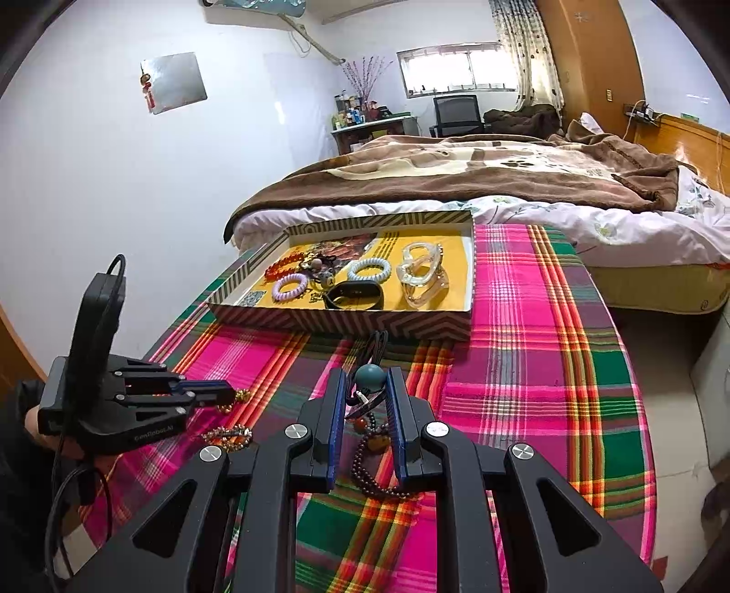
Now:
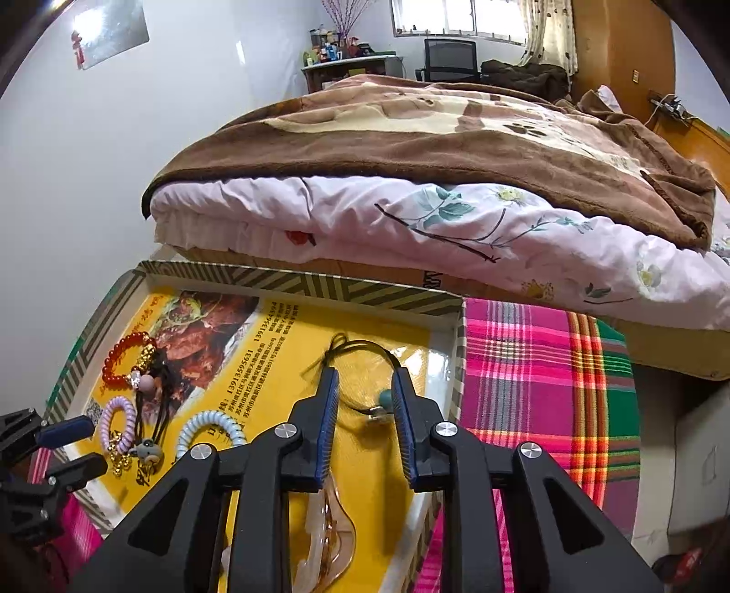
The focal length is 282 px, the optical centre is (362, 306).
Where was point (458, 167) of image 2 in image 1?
[468, 190]
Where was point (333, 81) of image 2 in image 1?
[362, 142]
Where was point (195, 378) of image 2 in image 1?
[350, 258]
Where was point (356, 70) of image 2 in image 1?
[379, 131]
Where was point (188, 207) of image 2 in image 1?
[277, 226]
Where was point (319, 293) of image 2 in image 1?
[410, 222]
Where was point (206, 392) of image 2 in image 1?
[359, 260]
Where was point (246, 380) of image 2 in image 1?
[381, 253]
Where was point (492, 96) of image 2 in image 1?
[493, 143]
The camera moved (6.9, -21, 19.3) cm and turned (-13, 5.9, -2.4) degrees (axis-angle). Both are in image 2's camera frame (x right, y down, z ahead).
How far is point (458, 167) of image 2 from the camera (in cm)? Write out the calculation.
In image 1: (468, 190)
Lens distortion: too large to triangulate
Estimated depth ≈ 42.3 cm
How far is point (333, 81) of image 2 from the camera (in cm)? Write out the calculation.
In image 1: (362, 142)
Lens distortion: too large to triangulate
Estimated depth ≈ 181.3 cm
